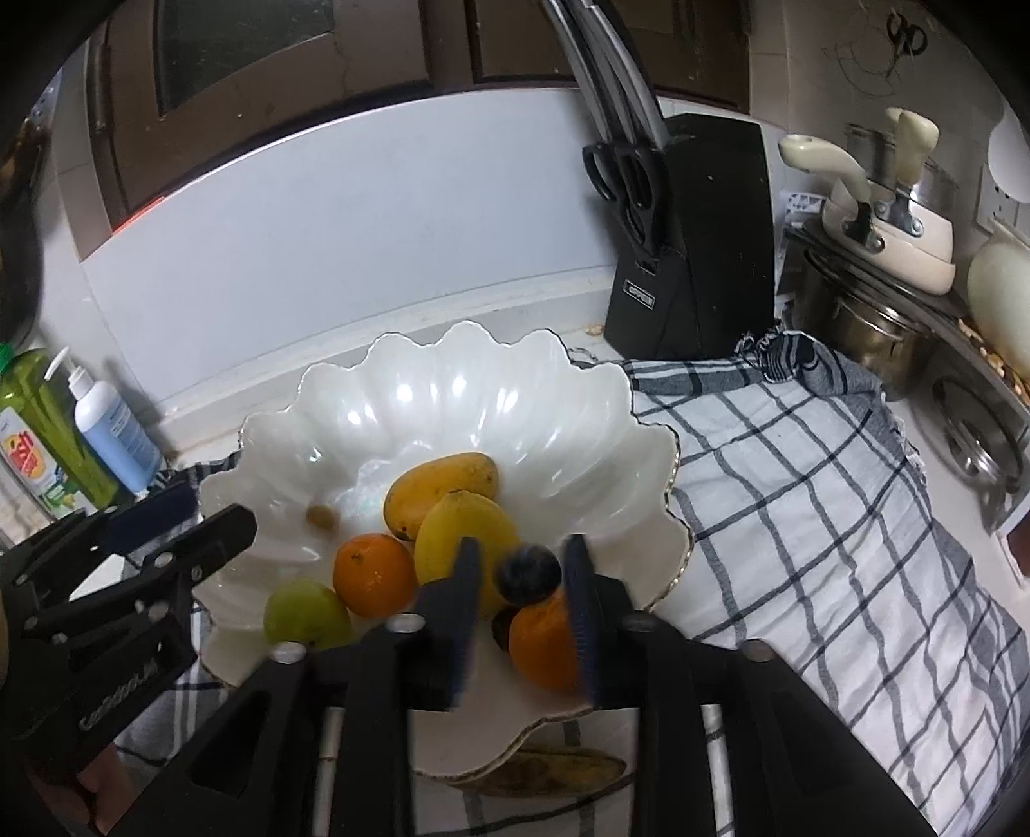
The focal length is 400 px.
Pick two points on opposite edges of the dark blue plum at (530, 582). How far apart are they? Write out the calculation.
Actual size ≈ 1.8 cm
Edge pixels: (520, 547), (536, 603)
Size in the image = √((536 − 520)² + (603 − 547)²) = 58 px
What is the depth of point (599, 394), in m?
0.244
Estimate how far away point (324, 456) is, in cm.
27.2
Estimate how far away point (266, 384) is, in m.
0.325
